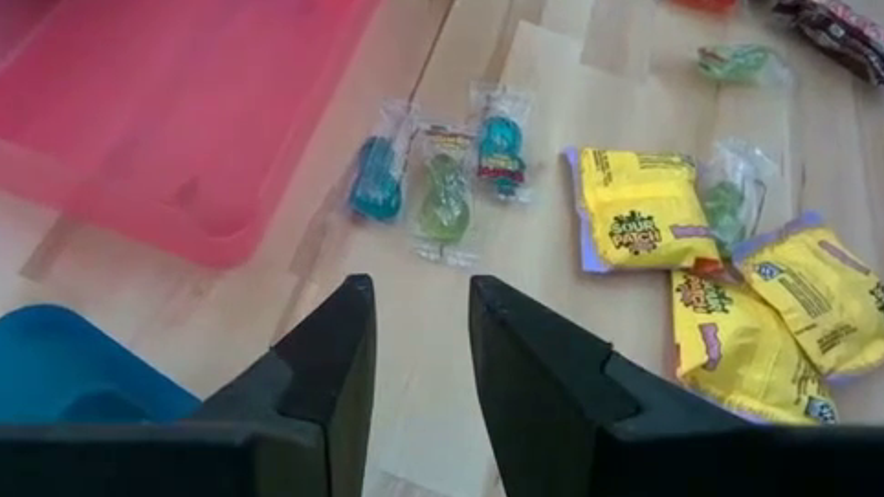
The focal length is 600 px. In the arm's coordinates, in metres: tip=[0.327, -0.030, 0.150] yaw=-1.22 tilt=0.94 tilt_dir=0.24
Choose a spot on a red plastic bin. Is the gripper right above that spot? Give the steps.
Red plastic bin: at (101, 52)
Going straight down, the gripper lands at: (338, 454)
Gap right in the picture ≈ -0.141 m
Gap up in the picture ≈ 0.204 m
Picture right, in the arm's axes = (cos(yaw), sin(yaw)) = (cos(-1.22), sin(-1.22)) = (0.344, -0.939)
Picture up, in the arm's axes = (-sin(yaw), cos(yaw)) = (0.939, 0.344)
Move = gap right · picture right + gap up · picture up = -0.141 · (0.344, -0.939) + 0.204 · (0.939, 0.344) = (0.143, 0.203) m
Target = tip + move = (0.327, -0.030) + (0.143, 0.203) = (0.470, 0.173) m
Distance to move = √(0.143² + 0.203²) = 0.248 m
Lined up (within 0.02 m)? 0.248 ≥ 0.02, so no
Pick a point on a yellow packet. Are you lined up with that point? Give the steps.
Yellow packet: at (851, 327)
Going straight down, the gripper lands at: (338, 454)
Gap right in the picture ≈ 0.237 m
Gap up in the picture ≈ 0.056 m
Picture right, in the arm's axes = (cos(yaw), sin(yaw)) = (cos(-1.22), sin(-1.22)) = (0.344, -0.939)
Picture up, in the arm's axes = (-sin(yaw), cos(yaw)) = (0.939, 0.344)
Move = gap right · picture right + gap up · picture up = 0.237 · (0.344, -0.939) + 0.056 · (0.939, 0.344) = (0.134, -0.203) m
Target = tip + move = (0.327, -0.030) + (0.134, -0.203) = (0.461, -0.233) m
Distance to move = √(0.134² + (-0.203)²) = 0.243 m
Lined up (within 0.02 m)? 0.243 ≥ 0.02, so no
